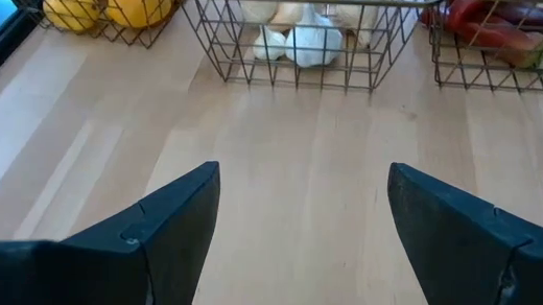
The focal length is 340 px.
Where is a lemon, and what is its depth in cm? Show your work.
Pixel: (70, 7)
Endpoints: (43, 1), (98, 14)
Size in pixels = sqrt((98 - 43)^2 + (14 - 1)^2) = 57 px
True size ≈ 6.3 cm
Depth = focal length * true size / size in pixels = 340 * 6.3 / 57 = 37.6 cm
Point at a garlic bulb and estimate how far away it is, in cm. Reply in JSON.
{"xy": [258, 10], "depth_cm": 38.1}
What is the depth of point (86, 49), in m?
0.402
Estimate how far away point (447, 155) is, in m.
0.295
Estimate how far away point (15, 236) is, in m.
0.275
